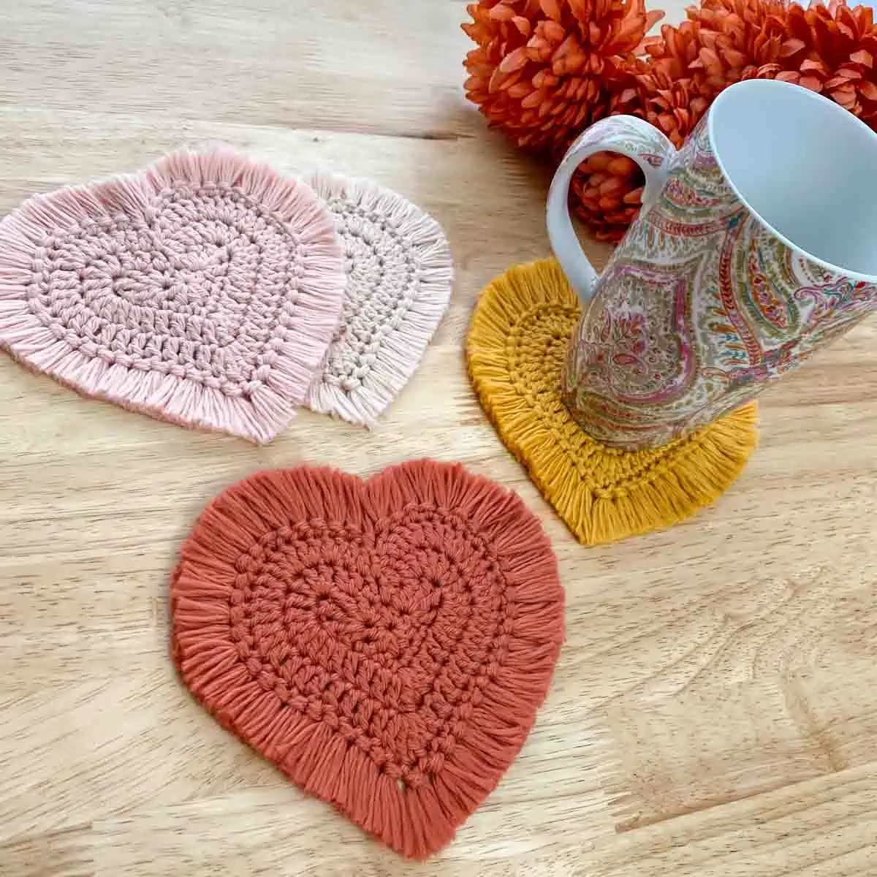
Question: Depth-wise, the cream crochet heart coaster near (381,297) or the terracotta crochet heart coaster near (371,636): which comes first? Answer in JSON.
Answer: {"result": "terracotta crochet heart coaster"}

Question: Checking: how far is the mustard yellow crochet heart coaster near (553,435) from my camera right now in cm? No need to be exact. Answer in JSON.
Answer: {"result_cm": 48}

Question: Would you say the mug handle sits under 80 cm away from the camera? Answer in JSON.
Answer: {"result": true}

